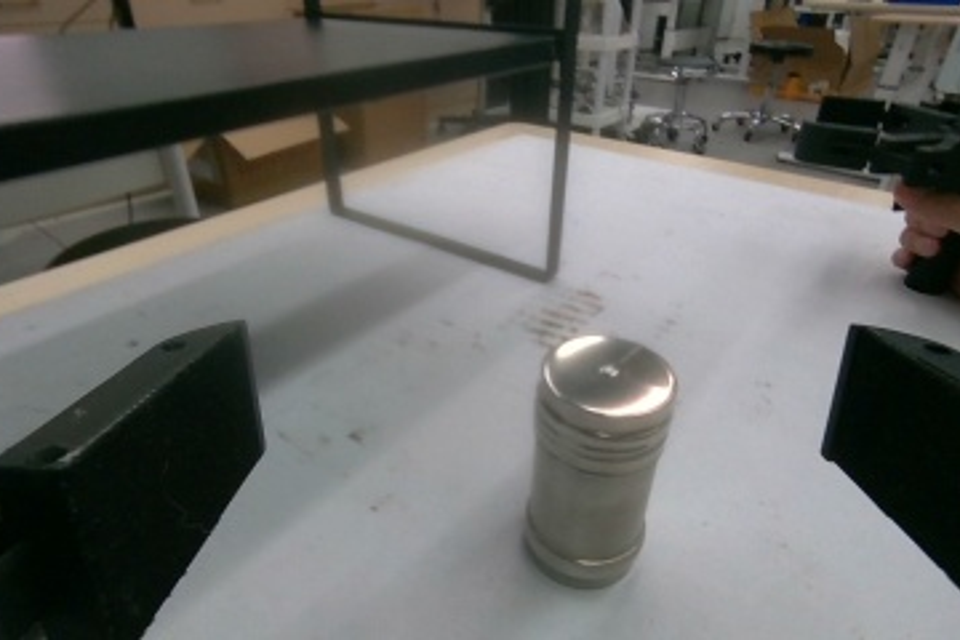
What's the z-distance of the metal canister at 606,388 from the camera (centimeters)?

16.8

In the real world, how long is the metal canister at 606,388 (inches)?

3.3

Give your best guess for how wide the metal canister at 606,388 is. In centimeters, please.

3.6

